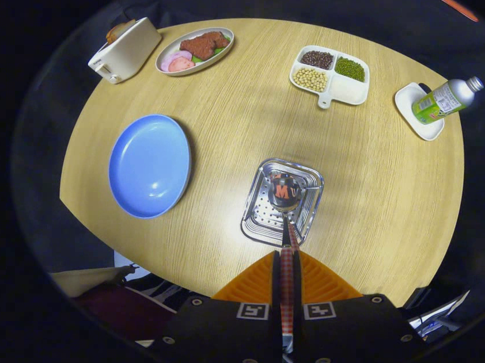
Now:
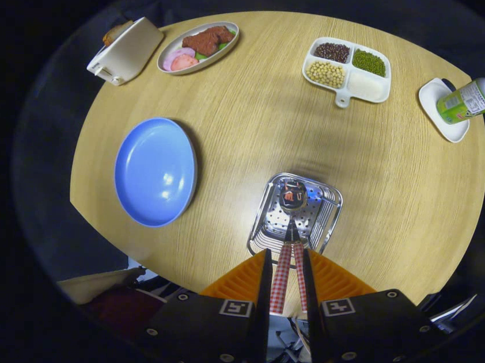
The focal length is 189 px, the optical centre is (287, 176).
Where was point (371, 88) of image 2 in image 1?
[350, 92]
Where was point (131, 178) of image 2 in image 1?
[124, 170]
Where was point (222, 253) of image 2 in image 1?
[211, 245]
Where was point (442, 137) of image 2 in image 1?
[416, 136]
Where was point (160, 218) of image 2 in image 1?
[152, 210]
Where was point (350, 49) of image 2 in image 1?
[333, 57]
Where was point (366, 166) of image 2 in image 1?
[346, 161]
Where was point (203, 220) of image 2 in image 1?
[194, 212]
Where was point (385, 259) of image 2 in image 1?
[368, 248]
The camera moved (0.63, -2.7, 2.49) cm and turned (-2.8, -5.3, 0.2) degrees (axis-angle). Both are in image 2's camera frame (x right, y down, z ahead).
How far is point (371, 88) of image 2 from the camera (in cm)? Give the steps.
Match in image 1: (350, 92)
Lens distortion: too large to triangulate
Estimated depth ≈ 25.3 cm
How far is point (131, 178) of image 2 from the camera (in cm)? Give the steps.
Match in image 1: (124, 170)
Lens distortion: too large to triangulate
Estimated depth ≈ 27.2 cm
